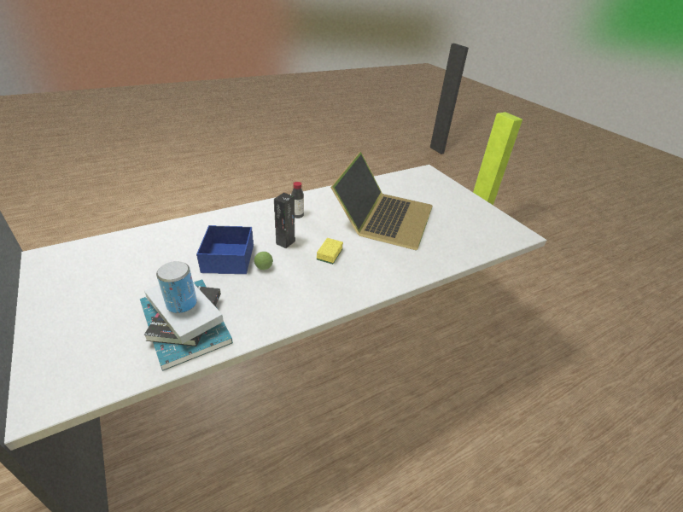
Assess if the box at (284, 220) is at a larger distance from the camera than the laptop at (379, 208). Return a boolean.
False

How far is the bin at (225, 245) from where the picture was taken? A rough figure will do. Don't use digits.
One hundred twenty-nine centimetres.

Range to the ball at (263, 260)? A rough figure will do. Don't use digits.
One hundred eighteen centimetres.

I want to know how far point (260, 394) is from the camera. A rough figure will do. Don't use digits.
One hundred sixty-six centimetres.

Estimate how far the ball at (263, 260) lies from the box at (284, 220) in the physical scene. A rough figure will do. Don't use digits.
Fifteen centimetres.

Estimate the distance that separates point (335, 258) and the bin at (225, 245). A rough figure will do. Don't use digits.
Thirty-six centimetres.

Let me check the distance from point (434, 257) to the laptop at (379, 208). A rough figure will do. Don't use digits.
Thirty-two centimetres.

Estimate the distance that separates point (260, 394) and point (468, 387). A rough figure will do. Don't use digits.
Ninety centimetres.

